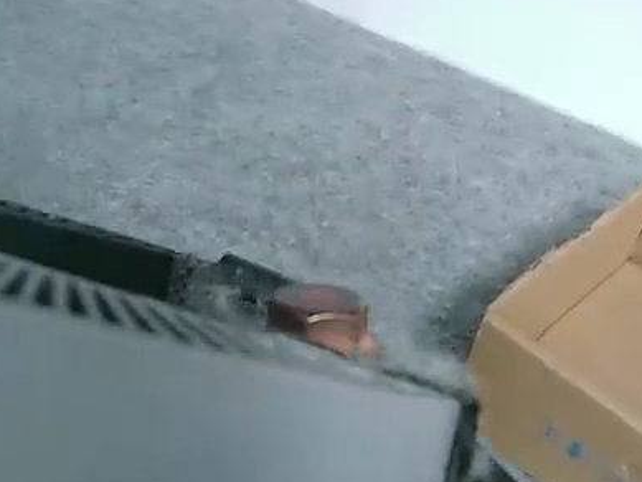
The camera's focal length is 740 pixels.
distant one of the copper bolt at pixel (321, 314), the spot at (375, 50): the spot at (375, 50)
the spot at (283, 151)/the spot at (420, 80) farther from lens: the spot at (420, 80)
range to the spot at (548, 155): 0.43 m
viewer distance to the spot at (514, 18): 0.47 m
